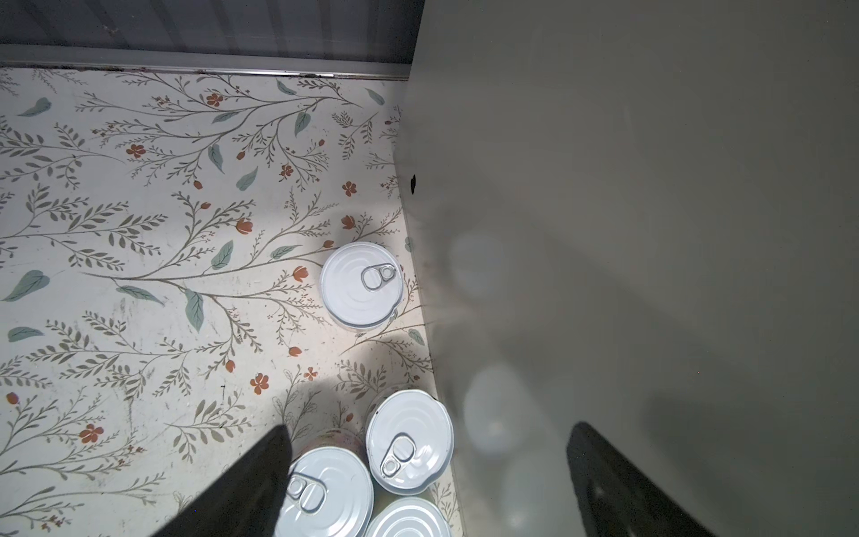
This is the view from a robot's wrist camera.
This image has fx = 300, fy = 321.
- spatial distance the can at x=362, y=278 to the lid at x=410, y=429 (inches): 5.1
